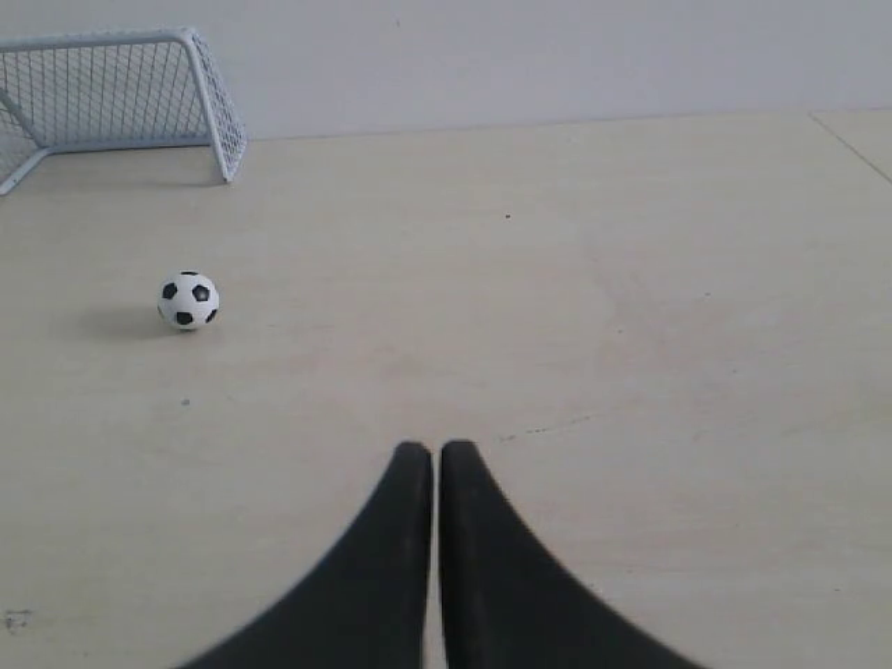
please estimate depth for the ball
411 mm

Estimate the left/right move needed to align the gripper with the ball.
Left: 148 mm

